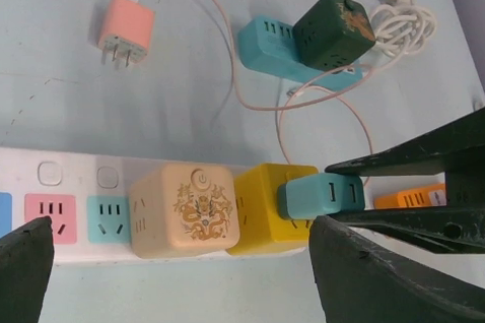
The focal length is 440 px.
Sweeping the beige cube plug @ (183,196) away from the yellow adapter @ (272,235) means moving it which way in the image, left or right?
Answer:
Left
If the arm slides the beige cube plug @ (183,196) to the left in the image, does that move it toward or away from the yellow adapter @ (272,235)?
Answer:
Away from
